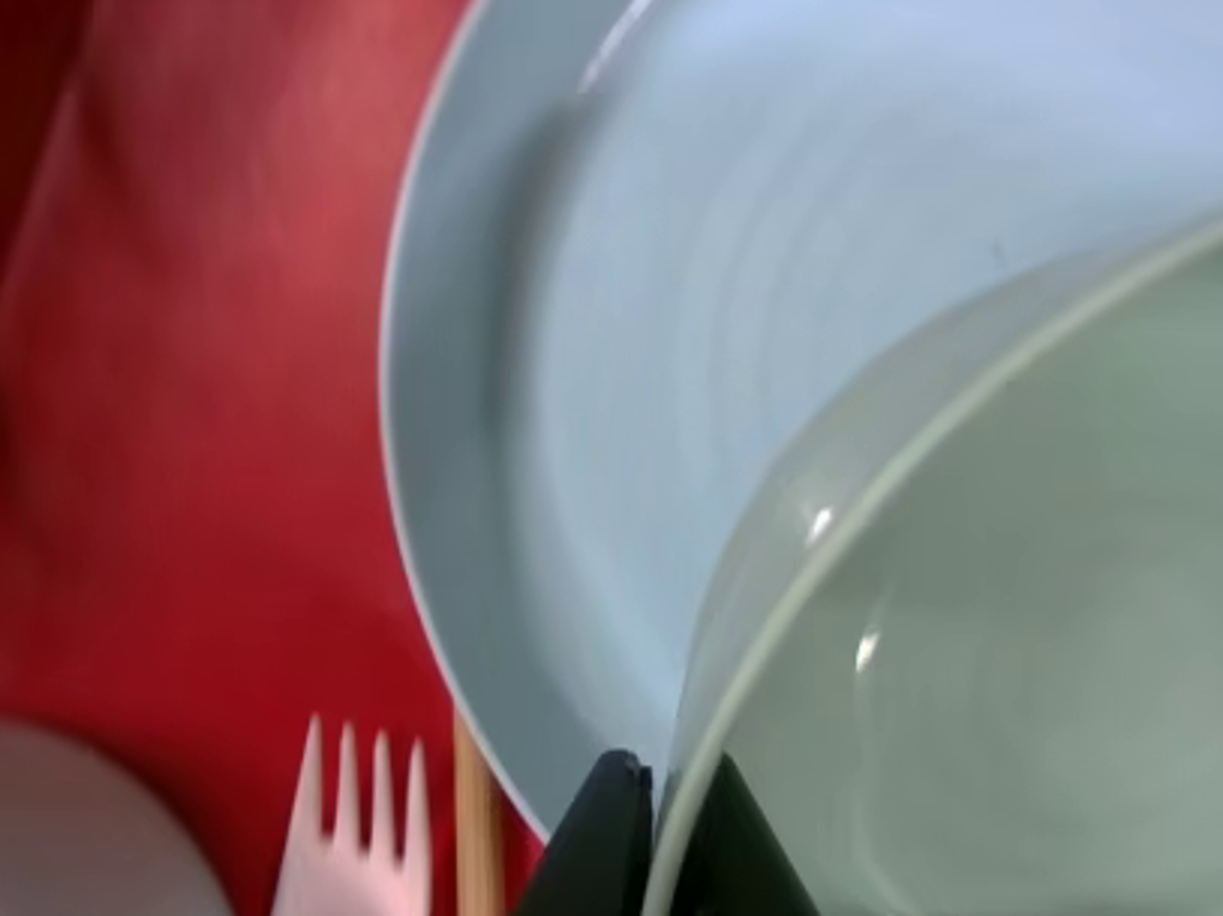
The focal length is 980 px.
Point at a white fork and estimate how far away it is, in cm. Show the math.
Location: (353, 893)
Endpoints: (286, 849), (430, 875)
Span in the image = sqrt((430 - 286)^2 + (875 - 849)^2) = 146 px
Physical span ≈ 2.3 cm
Distance from the camera = focal length * physical span / span in the image = 980 * 2.3 / 146 = 15.4 cm
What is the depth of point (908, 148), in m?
0.13
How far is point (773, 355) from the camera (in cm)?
13.1
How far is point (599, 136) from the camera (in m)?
0.13
